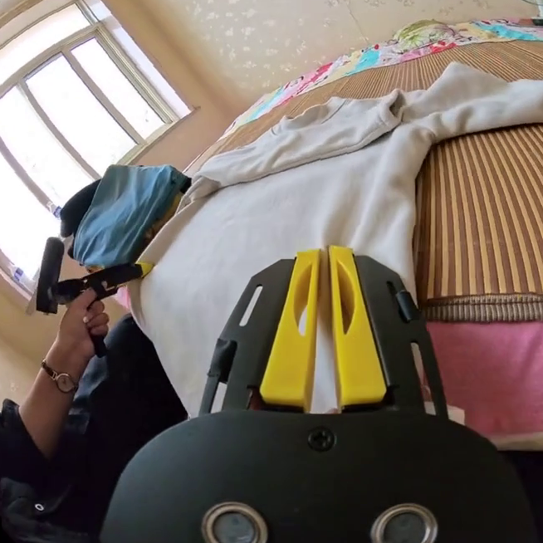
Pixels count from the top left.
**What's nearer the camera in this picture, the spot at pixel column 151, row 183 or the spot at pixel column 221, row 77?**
the spot at pixel column 151, row 183

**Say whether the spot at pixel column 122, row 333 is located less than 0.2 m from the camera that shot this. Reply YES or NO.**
NO

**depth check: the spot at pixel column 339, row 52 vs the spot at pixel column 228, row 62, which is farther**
the spot at pixel column 228, row 62

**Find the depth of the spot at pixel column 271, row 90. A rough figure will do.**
1.6 m

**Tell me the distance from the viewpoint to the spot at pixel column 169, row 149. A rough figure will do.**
1.6 m

